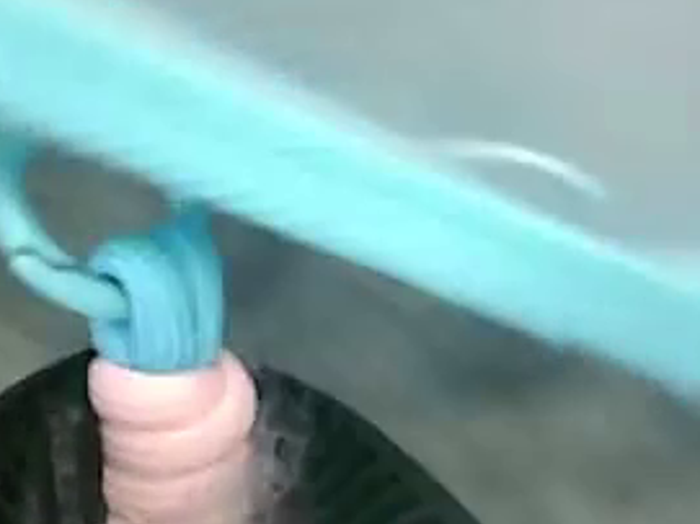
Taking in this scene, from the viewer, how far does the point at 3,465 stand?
11.0 centimetres

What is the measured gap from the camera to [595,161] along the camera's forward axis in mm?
125

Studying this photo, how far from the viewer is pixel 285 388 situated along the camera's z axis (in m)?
0.128

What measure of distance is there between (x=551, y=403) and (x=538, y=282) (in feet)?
0.055

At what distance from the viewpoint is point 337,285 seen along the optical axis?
12.8 cm

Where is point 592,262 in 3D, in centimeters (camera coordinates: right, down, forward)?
(2.6, 0.0, 12.9)

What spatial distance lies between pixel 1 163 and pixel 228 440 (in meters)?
0.036

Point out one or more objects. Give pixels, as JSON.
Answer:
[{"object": "teal cord", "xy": [143, 292]}]

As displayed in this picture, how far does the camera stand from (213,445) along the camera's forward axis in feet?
0.390

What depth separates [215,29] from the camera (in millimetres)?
114

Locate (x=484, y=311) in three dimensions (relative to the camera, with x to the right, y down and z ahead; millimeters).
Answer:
(15, 5, 131)

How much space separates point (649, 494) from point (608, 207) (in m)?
0.039

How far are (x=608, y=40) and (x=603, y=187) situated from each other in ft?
0.053

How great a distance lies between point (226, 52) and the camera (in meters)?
0.114

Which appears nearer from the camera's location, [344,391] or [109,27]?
[109,27]

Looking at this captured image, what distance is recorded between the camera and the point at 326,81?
118 mm
